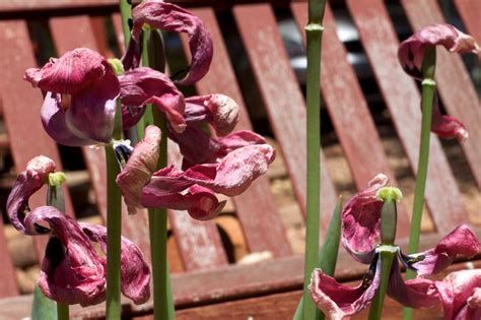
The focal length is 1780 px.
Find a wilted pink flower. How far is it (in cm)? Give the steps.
Location: (72, 247)
Endpoints: (13, 187), (136, 303)
Size in the image = sqrt((136 - 13)**2 + (303 - 187)**2) = 169 px
Real size ~ 10.0 cm
Depth = focal length * real size / size in the image = 1780 * 10.0 / 169 = 105.3 cm
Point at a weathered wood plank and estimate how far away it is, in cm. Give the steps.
Location: (259, 191)
Endpoints: (202, 8), (275, 254)
Size in the image = sqrt((275 - 202)**2 + (254 - 8)**2) = 257 px
Real size ~ 39.9 cm
Depth = focal length * real size / size in the image = 1780 * 39.9 / 257 = 276.4 cm
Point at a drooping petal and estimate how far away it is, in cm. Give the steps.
Location: (68, 260)
Endpoints: (42, 206), (89, 305)
Size in the image = sqrt((89 - 42)**2 + (305 - 206)**2) = 110 px
Real size ~ 6.5 cm
Depth = focal length * real size / size in the image = 1780 * 6.5 / 110 = 105.2 cm
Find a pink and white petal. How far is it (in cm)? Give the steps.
Location: (139, 168)
Endpoints: (129, 213), (155, 126)
Size in the image = sqrt((155 - 129)**2 + (213 - 126)**2) = 91 px
Real size ~ 5.0 cm
Depth = focal length * real size / size in the image = 1780 * 5.0 / 91 = 97.8 cm
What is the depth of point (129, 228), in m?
2.558
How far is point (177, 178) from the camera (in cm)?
98.6
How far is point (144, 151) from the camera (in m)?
0.964
